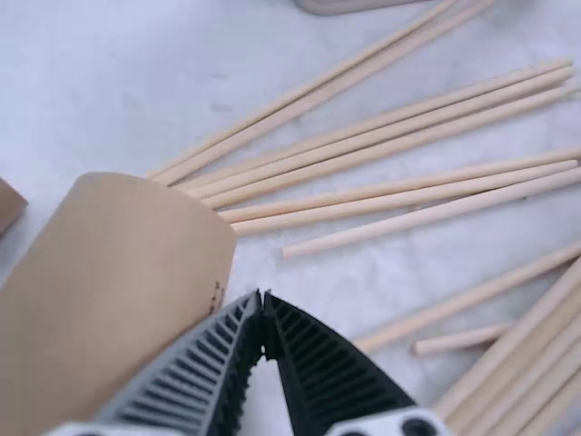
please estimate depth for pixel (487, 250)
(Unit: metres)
0.165 m
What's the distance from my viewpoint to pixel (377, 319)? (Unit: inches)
6.2 in
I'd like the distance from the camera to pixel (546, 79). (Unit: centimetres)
18.6 cm
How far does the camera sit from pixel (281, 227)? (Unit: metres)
0.174 m
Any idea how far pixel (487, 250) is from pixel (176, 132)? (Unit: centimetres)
14.6 cm
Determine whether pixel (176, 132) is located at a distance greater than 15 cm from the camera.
yes
